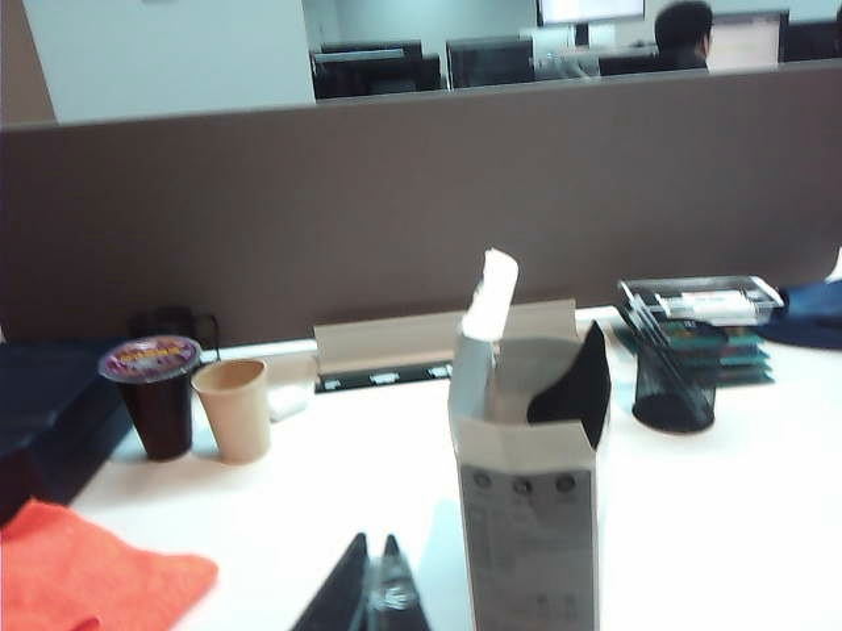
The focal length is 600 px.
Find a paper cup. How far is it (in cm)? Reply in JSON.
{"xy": [229, 388], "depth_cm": 64.5}
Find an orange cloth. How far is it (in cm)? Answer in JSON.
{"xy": [71, 577], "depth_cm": 48.1}
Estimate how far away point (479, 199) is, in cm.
81.0
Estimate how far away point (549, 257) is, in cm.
85.4
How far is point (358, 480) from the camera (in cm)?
58.8
